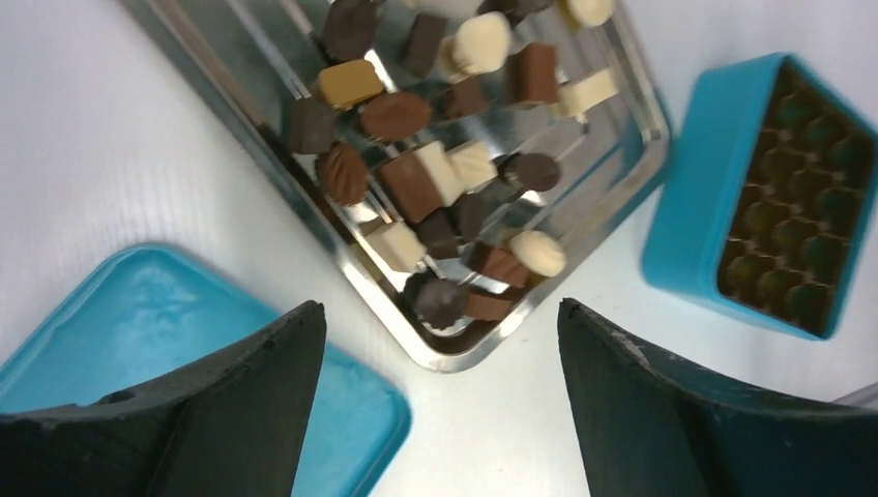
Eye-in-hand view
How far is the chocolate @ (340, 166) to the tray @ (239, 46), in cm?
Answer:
7.4 cm
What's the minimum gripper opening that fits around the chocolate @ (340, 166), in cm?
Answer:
2.6 cm
